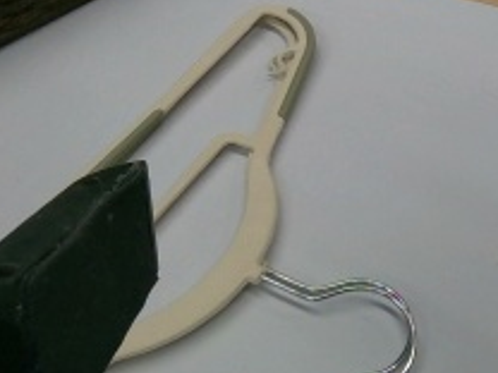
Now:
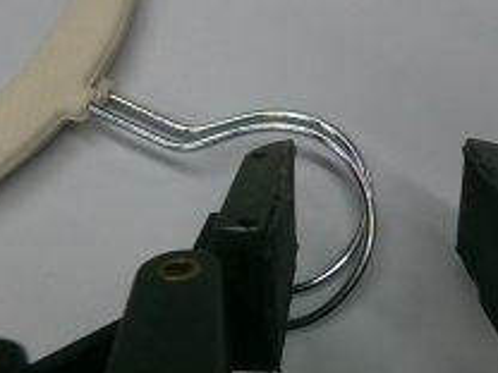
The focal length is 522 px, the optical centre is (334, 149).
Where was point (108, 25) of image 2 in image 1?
[265, 230]
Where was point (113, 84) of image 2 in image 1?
[269, 263]
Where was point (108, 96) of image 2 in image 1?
[267, 270]
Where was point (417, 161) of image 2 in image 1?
[438, 308]
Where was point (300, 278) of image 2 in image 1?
[378, 371]
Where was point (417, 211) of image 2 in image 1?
[439, 336]
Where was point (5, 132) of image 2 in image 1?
[216, 289]
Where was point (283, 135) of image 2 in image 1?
[363, 293]
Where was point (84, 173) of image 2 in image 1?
[257, 313]
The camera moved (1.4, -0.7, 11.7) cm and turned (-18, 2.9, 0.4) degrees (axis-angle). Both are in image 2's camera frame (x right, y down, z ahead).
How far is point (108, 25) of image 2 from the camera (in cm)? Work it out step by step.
Same point in image 1: (265, 230)
Lens distortion: small
Without the rotation = (265, 230) rotated by (18, -2.9, -0.4) degrees = (238, 65)
Parallax in x = 238 − 108 = 130 px
Pixels from centre = 238 − 334 = -96 px
Depth = (focal length × move right − pixels from centre × move ahead) / parallax = (522 × 1.4 − (-96) × 11.7) / 130 = (730.8 − (-1123.2)) / 130 = 1854 / 130 = 14.3 cm
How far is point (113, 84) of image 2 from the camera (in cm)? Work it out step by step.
Same point in image 1: (269, 263)
Lens distortion: small
Without the rotation = (269, 263) rotated by (18, -2.9, -0.4) degrees = (243, 98)
Parallax in x = 243 − 113 = 130 px
Pixels from centre = 243 − 334 = -91 px
Depth = (focal length × move right − pixels from centre × move ahead) / parallax = (522 × 1.4 − (-91) × 11.7) / 130 = (730.8 − (-1064.7)) / 130 = 1795.5 / 130 = 13.8 cm
